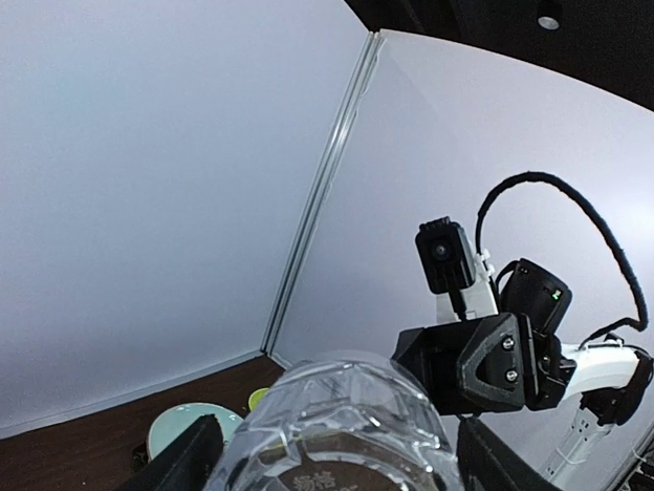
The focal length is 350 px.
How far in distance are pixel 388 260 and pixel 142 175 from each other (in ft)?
1.88

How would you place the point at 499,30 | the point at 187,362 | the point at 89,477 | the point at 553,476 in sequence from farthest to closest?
the point at 499,30 → the point at 187,362 → the point at 553,476 → the point at 89,477

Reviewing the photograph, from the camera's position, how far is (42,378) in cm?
43.1

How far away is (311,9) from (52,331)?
0.78 m

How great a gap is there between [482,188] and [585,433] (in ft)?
1.77

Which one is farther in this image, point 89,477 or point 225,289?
point 225,289

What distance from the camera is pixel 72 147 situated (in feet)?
1.28

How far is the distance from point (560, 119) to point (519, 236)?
0.28 m

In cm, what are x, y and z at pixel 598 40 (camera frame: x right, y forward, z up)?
(185.0, 164.6, 143.3)

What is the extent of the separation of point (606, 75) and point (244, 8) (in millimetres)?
2789

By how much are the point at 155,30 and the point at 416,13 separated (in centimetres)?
289.2

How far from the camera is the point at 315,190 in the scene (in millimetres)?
916

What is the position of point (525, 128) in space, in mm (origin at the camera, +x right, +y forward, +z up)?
(439, 673, 264)

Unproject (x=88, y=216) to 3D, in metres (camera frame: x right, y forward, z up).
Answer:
(-0.356, 0.446, 0.045)

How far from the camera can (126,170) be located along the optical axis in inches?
18.76

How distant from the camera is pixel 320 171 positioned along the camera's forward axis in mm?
907

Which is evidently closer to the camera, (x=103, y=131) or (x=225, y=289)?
(x=103, y=131)

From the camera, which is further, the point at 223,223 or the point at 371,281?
the point at 371,281

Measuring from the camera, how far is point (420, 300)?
2.616 ft

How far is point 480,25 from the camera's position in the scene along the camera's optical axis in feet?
7.67

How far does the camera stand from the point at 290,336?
3.216ft

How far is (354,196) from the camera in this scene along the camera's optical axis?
88.5 centimetres

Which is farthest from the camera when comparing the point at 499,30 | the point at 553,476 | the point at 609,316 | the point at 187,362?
the point at 499,30
